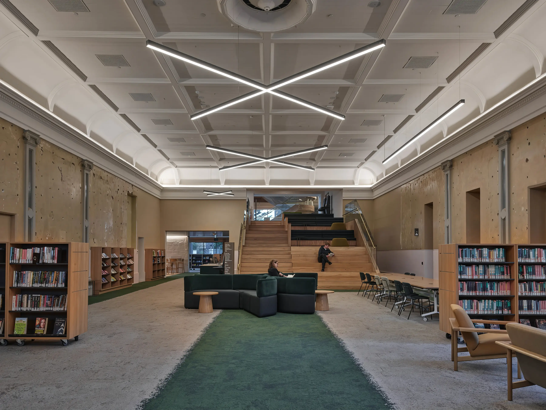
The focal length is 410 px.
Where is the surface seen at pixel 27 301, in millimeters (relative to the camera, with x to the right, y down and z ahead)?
(-4140, 1625, 6926)

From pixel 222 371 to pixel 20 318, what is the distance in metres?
3.92

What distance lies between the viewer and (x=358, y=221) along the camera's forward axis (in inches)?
805

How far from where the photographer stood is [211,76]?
35.1ft

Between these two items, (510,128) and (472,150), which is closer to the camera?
(510,128)

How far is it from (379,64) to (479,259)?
5.32 meters

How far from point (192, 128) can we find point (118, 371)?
447 inches

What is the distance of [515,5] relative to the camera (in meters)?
7.52

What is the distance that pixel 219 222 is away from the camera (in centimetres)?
2438

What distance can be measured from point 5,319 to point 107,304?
468 cm

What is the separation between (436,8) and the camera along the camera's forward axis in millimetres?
7566

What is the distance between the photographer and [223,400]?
428 cm

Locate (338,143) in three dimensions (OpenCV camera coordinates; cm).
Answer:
(283, -267, 1770)

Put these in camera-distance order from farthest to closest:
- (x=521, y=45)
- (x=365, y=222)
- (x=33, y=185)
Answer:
1. (x=365, y=222)
2. (x=33, y=185)
3. (x=521, y=45)

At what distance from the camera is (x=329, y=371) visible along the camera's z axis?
5.30 meters

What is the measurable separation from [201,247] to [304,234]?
30.7ft

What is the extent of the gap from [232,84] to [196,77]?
3.19 feet

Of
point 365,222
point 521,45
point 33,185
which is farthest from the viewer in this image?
point 365,222

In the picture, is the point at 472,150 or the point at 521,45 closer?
the point at 521,45

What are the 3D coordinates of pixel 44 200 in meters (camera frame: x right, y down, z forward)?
(-6.15, -0.12, 11.06)

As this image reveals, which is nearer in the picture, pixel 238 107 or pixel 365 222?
pixel 238 107

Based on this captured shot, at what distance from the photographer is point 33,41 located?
872 cm

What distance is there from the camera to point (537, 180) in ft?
29.1
